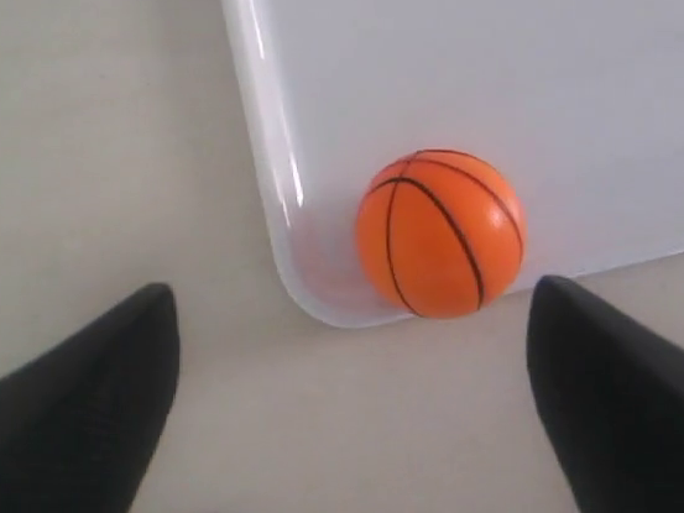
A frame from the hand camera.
What's the spacing between the jaw tips and the ball? Answer in m. Digits only.
0.077
